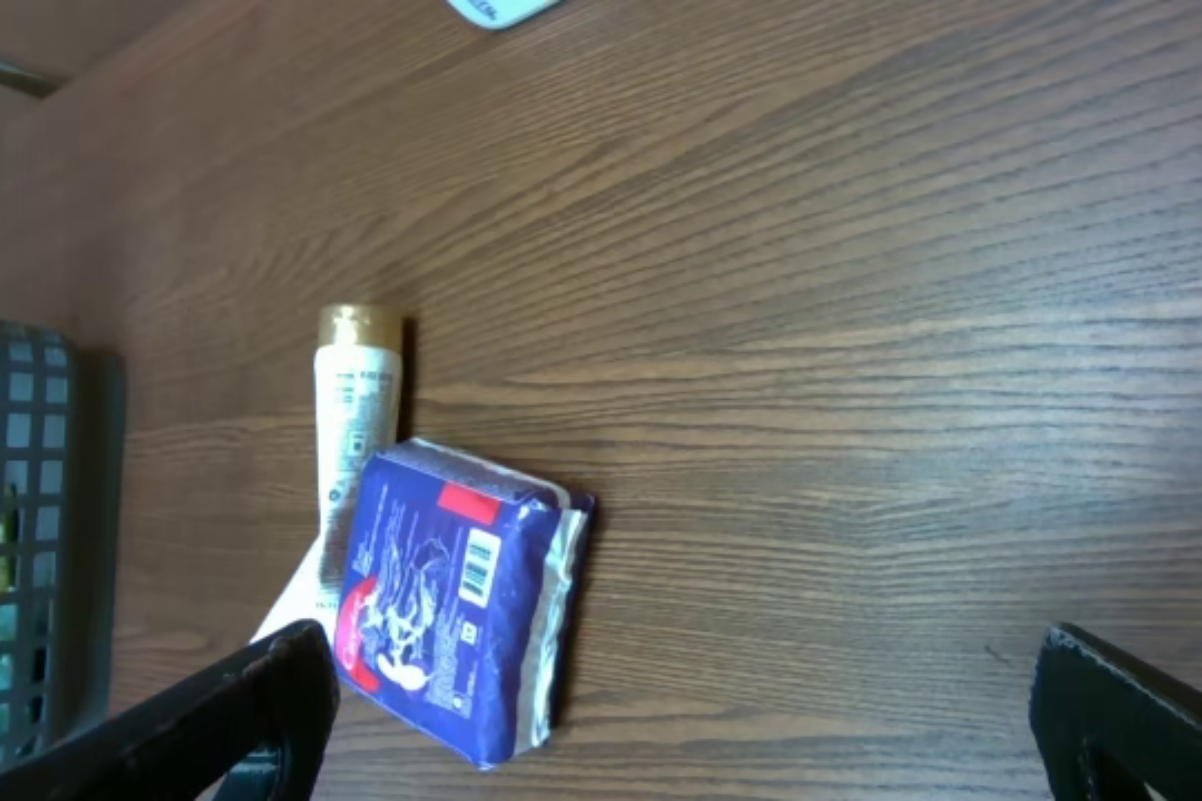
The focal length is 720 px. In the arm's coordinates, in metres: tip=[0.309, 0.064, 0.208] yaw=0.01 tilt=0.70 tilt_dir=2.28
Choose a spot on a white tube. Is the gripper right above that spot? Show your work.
White tube: pixel (361, 330)
Where the gripper would land: (942, 528)
Gap right in the image ≈ -0.309 m
Gap up in the image ≈ 0.097 m
Image right, in the arm's axes = (cos(yaw), sin(yaw)) = (cos(0.01), sin(0.01)) = (1.000, 0.010)
Image up, in the arm's axes = (-sin(yaw), cos(yaw)) = (-0.010, 1.000)
Move = gap right × image right + gap up × image up = -0.309 × (1.000, 0.010) + 0.097 × (-0.010, 1.000) = (-0.310, 0.094) m
Target = tip + move = (0.309, 0.064) + (-0.310, 0.094) = (-0.001, 0.158) m
Length of the move = √((-0.310)² + 0.094²) = 0.324 m
Lined up (within 0.02 m)? 0.324 ≥ 0.02, so no
